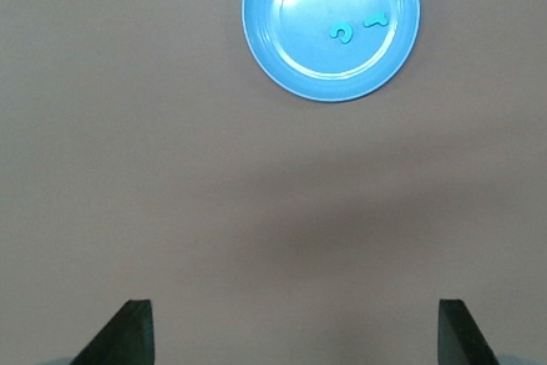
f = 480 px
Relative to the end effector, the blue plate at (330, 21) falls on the right.
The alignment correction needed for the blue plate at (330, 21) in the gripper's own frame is 1 centimeter right and 15 centimeters up.
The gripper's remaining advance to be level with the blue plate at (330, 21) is 40 centimeters.
